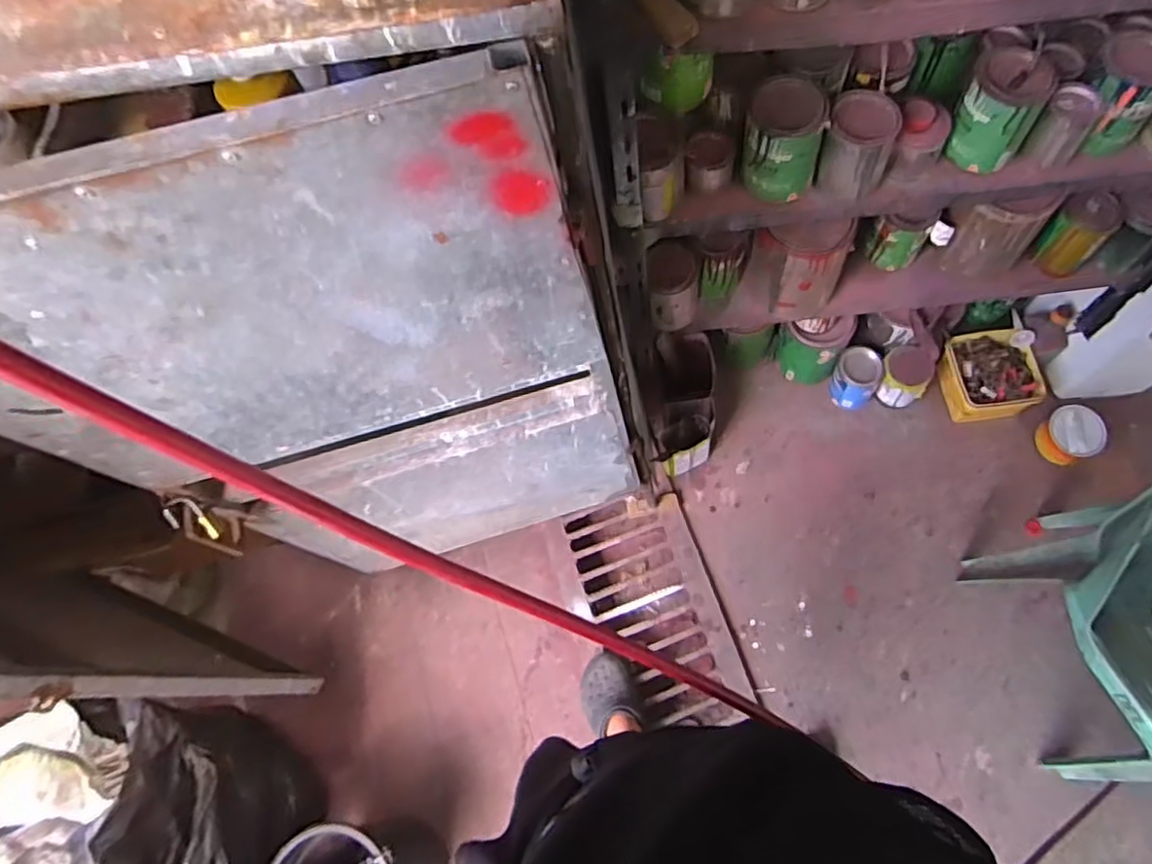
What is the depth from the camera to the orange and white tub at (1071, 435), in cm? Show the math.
Edges: (1034, 435), (1108, 435)
Physical size parallel to the image plane ≈ 17.3 cm
Size in the image = 1108 - 1034 = 74 px
Focal length ≈ 670 px
Distance = focal length · physical size / size in the image = 670 · 17.3 / 74 = 156.6 cm
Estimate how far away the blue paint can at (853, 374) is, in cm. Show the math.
Edges: (856, 345), (856, 410)
Physical size parallel to the image plane ≈ 15.3 cm
Size in the image = 410 - 345 = 65 px
Distance = focal length · physical size / size in the image = 670 · 15.3 / 65 = 157.7 cm
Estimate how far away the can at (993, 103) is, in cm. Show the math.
Edges: (1032, 49), (960, 169)
Physical size parallel to the image plane ≈ 19.9 cm
Size in the image = √((1032 - 960)² + (169 - 49)²) = 140 px
Distance = focal length · physical size / size in the image = 670 · 19.9 / 140 = 95.2 cm
